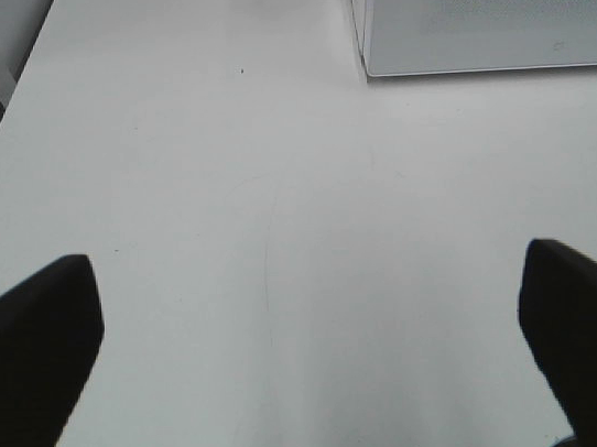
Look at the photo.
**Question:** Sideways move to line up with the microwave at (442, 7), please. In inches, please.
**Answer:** 4.6 inches to the right.

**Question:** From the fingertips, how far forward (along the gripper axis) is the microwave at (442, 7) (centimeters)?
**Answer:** About 38.7 centimeters.

